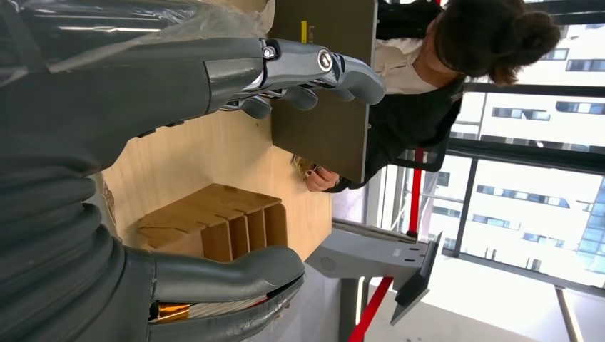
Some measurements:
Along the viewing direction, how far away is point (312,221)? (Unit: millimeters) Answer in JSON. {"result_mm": 752}
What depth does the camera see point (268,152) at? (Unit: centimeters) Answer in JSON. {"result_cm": 55.7}
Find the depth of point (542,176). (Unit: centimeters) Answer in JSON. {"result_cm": 259.3}
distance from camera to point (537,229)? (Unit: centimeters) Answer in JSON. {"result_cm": 269.0}
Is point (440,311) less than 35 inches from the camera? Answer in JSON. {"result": false}
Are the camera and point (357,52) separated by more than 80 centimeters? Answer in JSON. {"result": false}
